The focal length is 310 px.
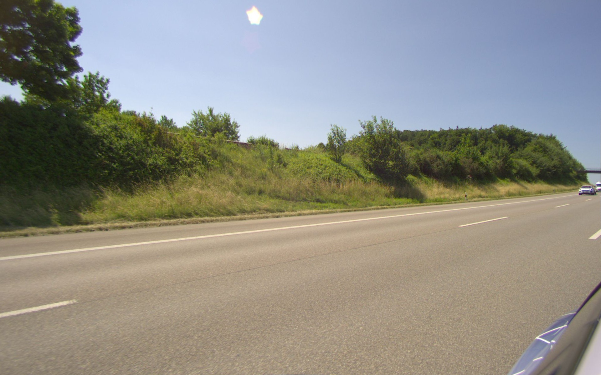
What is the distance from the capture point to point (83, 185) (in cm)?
1459

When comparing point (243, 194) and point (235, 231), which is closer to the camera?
point (235, 231)

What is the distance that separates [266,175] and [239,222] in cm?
977

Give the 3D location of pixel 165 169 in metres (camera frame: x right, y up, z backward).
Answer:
(-7.37, 0.78, -17.46)

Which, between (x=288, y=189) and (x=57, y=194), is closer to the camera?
(x=57, y=194)

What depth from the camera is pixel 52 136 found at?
14779mm

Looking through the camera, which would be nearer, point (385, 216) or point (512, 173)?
point (385, 216)

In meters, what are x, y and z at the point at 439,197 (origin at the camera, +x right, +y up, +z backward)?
(14.75, -1.36, -32.02)

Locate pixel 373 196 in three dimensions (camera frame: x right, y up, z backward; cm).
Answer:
(653, -101, -2626)

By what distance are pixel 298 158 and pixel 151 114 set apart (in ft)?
40.0

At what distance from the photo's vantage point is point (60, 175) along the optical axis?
14240 millimetres

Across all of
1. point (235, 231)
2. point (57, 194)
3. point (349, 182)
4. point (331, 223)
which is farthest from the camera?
point (349, 182)

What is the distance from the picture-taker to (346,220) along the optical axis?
1359 centimetres

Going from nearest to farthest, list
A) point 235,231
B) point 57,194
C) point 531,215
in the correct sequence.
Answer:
point 235,231 < point 57,194 < point 531,215

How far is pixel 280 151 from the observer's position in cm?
2568

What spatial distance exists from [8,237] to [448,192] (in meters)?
36.0

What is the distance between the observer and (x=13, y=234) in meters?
9.21

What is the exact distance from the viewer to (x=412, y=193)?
30.5 meters

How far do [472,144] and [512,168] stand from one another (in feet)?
68.9

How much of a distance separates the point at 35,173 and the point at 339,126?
921 inches

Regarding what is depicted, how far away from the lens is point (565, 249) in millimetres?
7311

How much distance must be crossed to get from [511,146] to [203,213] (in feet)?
222

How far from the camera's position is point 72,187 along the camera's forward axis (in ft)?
46.7
